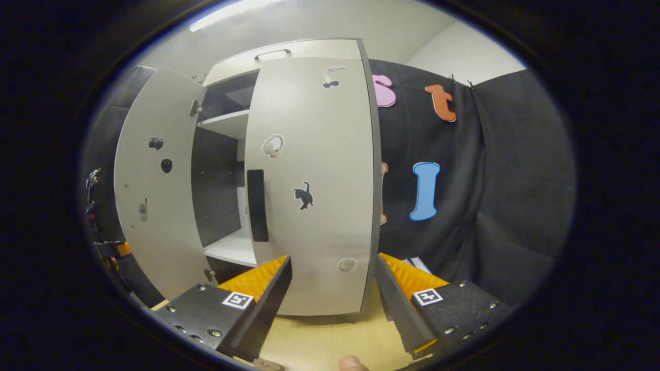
Who is nearer to the camera, the surface at (404, 84) or the surface at (307, 178)?
Answer: the surface at (307, 178)
In this picture, how far from the camera is the surface at (457, 103), in cm? No need to be exact. Don't use digits.
Answer: sixty-one centimetres
Say the depth of the surface at (426, 117). Give it in cm. No need to be exact. Don't use digits.
Answer: sixty-five centimetres
How far is the surface at (362, 172) from where the picture was taken, in cm? No need to be exact. Don't use digits.
Answer: thirty-two centimetres
the depth at the surface at (346, 245), in cm? No need to be exact. Don't use digits.
Answer: thirty-three centimetres
